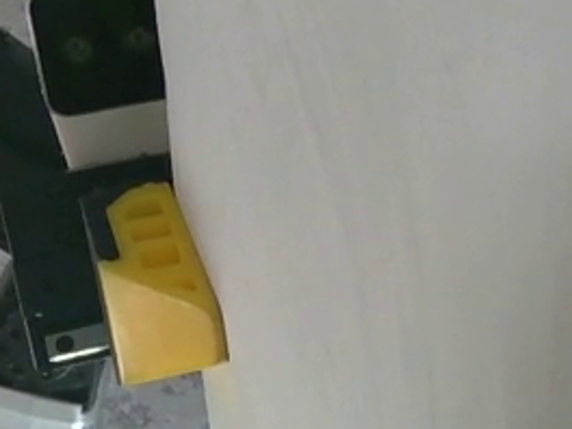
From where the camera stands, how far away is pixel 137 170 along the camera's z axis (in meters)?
0.26

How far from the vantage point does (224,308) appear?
19.9 centimetres

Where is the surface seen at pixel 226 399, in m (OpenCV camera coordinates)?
(-0.015, 0.047, 0.215)

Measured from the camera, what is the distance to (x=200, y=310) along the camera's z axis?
0.20 metres

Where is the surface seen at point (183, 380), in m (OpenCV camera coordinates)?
(-0.092, 0.148, 0.757)

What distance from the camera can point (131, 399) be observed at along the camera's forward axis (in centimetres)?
75.9

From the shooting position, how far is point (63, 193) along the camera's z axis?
0.850ft

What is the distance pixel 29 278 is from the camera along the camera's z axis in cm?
26.5

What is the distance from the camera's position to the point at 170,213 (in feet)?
0.76

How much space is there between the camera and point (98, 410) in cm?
41.8

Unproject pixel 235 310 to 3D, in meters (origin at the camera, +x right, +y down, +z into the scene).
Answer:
(-0.011, 0.021, 0.187)

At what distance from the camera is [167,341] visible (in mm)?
205
